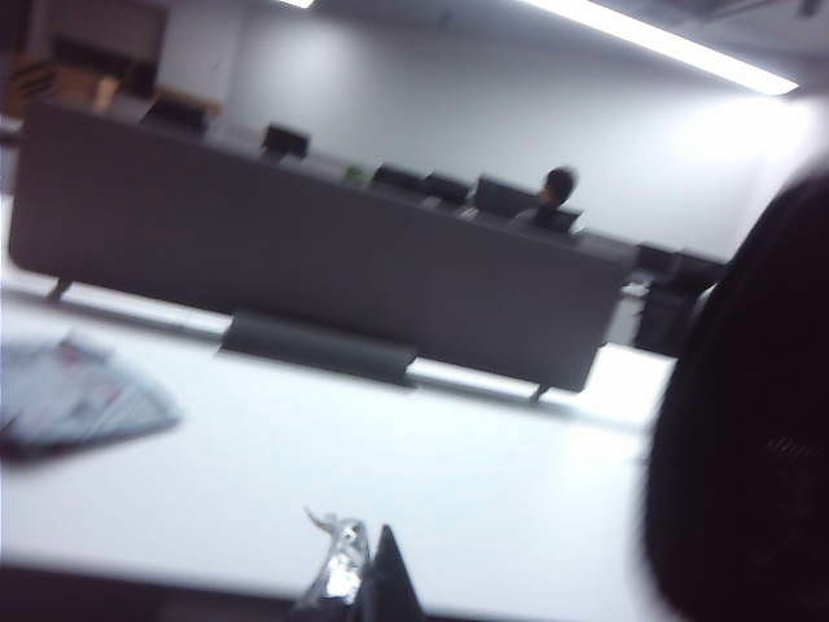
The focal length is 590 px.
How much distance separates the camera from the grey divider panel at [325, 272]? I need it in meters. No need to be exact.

1.21 meters

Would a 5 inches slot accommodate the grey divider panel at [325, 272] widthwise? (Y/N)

N

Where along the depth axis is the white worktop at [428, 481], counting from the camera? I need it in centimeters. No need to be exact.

83 centimeters

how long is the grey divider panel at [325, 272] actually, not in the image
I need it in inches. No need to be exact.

49 inches

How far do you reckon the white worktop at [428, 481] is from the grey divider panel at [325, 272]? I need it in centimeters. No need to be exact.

54 centimeters

